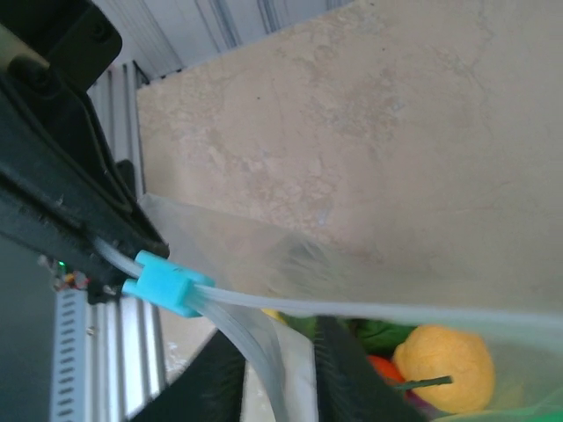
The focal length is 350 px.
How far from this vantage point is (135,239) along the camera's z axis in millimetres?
73

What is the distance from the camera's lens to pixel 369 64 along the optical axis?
1.570 ft

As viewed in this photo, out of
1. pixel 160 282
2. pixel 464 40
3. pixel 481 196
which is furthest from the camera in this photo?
pixel 464 40

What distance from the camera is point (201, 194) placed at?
45.3 centimetres

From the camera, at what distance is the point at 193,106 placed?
1.717ft

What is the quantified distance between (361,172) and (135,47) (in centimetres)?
45.0

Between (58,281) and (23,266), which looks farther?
(23,266)

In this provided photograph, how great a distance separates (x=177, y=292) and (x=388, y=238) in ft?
1.097

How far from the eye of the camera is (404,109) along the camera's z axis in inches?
17.14

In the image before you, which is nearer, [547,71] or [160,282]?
[160,282]

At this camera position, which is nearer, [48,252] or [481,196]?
[48,252]

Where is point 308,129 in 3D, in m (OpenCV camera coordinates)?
(0.038, -0.104, 0.456)

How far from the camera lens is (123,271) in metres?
0.071

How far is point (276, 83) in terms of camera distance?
504 millimetres

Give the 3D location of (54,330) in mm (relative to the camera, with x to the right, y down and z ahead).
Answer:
(-278, 150, 425)

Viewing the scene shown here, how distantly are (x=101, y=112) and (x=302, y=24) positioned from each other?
35.5 cm

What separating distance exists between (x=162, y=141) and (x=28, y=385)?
34.5 cm

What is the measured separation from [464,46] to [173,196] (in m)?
0.435

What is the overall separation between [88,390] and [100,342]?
0.050m

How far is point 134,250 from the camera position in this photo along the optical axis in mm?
72

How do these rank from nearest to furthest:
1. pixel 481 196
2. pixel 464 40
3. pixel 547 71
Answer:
pixel 481 196 < pixel 547 71 < pixel 464 40

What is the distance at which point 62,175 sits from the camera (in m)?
0.069

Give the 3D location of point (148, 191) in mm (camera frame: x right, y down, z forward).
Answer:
(-181, -24, 477)
